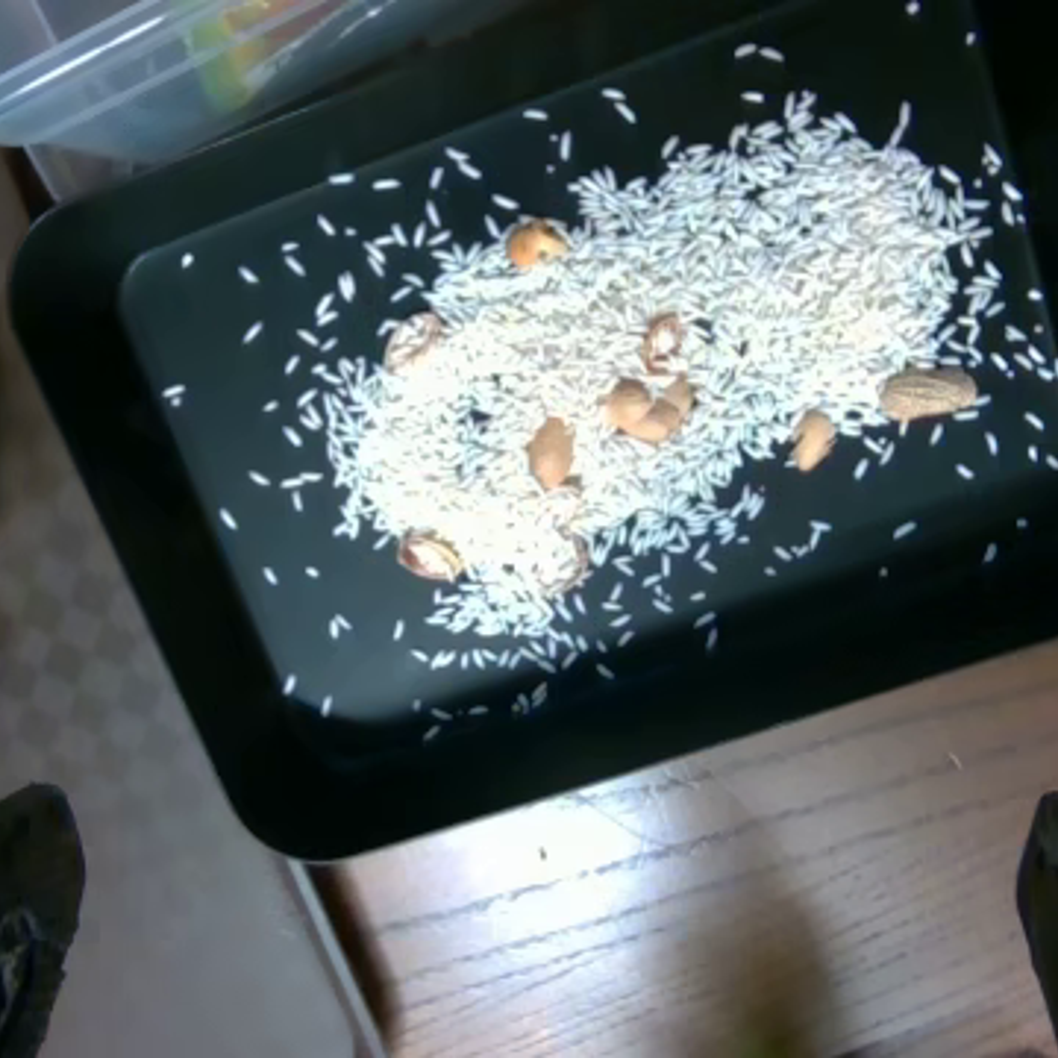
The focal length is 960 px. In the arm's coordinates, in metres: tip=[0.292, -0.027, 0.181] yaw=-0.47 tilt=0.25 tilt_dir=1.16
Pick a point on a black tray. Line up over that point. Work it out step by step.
Black tray: pixel (889, 612)
Where the gripper would land: (551, 529)
Error right in the picture ≈ 0.101 m
Error up in the picture ≈ -0.025 m
Picture right, in the arm's axes = (cos(yaw), sin(yaw)) = (cos(-0.47), sin(-0.47)) = (0.892, -0.453)
Picture up, in the arm's axes = (-sin(yaw), cos(yaw)) = (0.453, 0.892)
Move = error right · picture right + error up · picture up = 0.101 · (0.892, -0.453) + (-0.025) · (0.453, 0.892) = (0.079, -0.068) m
New position = tip + move = (0.292, -0.027) + (0.079, -0.068) = (0.371, -0.095) m
Distance to move = √(0.079² + (-0.068)²) = 0.104 m
Lined up before moving (within 0.02 m)? 0.104 ≥ 0.02, so no
